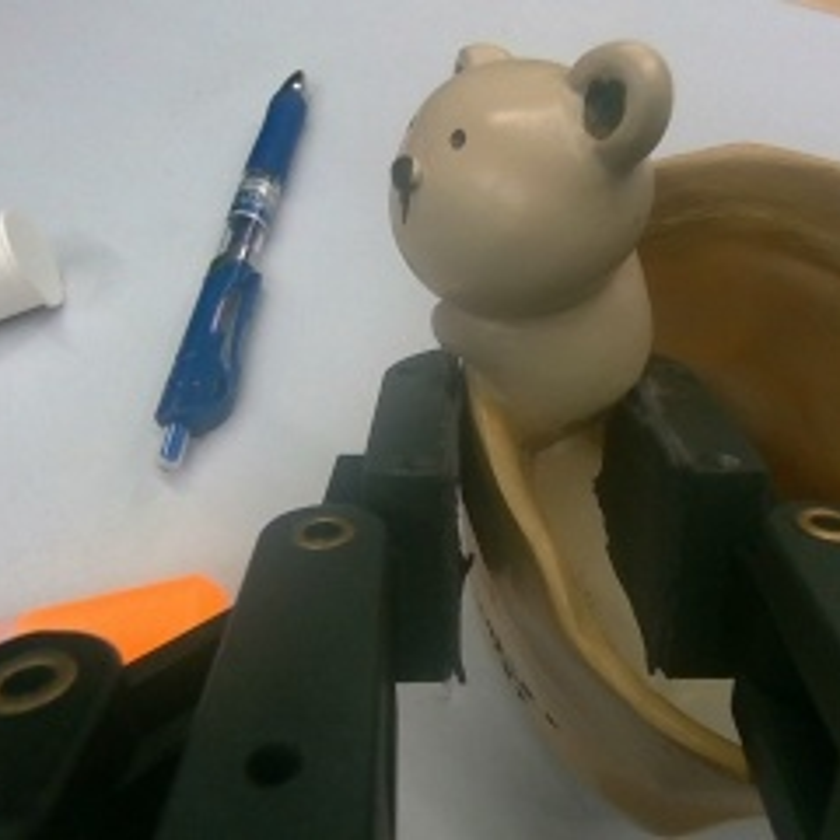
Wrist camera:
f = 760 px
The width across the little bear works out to 0.9 inches.
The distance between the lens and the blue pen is 6.9 inches.
